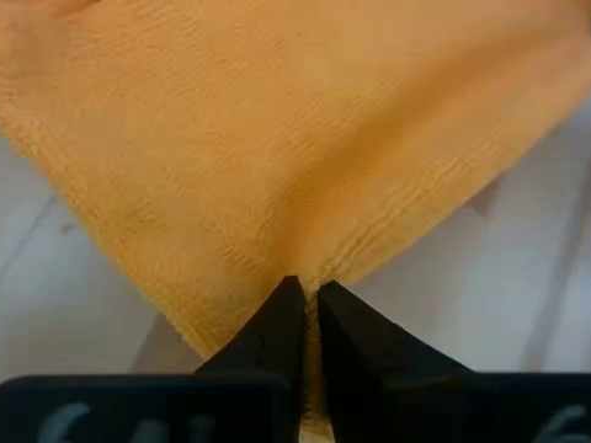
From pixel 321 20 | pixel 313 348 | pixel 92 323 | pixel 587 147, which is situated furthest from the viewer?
pixel 587 147

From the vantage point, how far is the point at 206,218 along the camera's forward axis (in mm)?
117

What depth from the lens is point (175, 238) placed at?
114 millimetres

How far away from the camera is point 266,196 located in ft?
0.402

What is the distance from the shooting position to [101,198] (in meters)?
0.111

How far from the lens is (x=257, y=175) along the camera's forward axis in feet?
0.406

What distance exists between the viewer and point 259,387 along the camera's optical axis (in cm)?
3.4

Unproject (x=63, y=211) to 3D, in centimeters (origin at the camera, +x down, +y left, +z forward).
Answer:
(-0.3, 7.2, 11.8)

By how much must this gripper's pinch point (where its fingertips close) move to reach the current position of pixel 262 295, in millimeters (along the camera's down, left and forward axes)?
(1, 12, 4)

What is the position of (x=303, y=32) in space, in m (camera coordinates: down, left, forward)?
(-0.064, -0.002, 0.136)

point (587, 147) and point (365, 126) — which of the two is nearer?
point (365, 126)

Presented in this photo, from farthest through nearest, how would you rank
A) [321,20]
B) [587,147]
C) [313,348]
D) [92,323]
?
1. [587,147]
2. [321,20]
3. [92,323]
4. [313,348]

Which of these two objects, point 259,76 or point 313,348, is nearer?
point 313,348

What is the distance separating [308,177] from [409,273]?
56 millimetres

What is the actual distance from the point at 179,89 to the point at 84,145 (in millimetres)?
34

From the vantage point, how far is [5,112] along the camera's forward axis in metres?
0.107

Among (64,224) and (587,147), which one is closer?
(64,224)

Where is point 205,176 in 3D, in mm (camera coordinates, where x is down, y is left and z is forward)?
(-14, 28, 120)

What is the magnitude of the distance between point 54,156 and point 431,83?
0.400 ft

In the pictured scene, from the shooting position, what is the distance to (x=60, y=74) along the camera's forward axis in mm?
114

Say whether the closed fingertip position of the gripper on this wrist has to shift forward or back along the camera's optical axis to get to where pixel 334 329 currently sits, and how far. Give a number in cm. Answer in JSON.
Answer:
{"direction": "back", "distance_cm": 3.1}

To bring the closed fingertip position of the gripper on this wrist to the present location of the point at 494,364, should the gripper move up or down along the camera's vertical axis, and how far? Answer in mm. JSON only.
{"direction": "down", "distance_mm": 34}

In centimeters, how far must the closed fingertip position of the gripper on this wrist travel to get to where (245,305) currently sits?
1.8

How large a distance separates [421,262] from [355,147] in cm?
5.3

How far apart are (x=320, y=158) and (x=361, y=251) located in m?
0.034

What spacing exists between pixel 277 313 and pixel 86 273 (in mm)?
70

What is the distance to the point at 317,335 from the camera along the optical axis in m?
0.094
